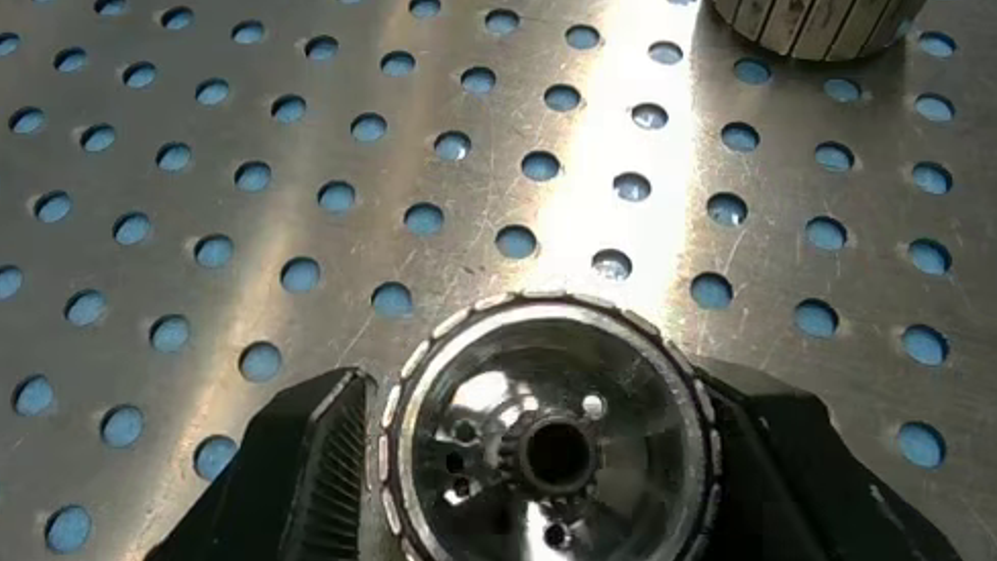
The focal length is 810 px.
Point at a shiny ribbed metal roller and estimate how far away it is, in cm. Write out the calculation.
Pixel: (547, 466)
Endpoints: (382, 467), (718, 467)
Size in pixels = 718 − 382 = 336 px
Actual size ≈ 3.9 cm
Depth = focal length × actual size ÷ size in pixels = 810 × 3.9 ÷ 336 = 9.4 cm
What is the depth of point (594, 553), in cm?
9.1
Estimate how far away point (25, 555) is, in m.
0.111
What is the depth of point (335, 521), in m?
0.090
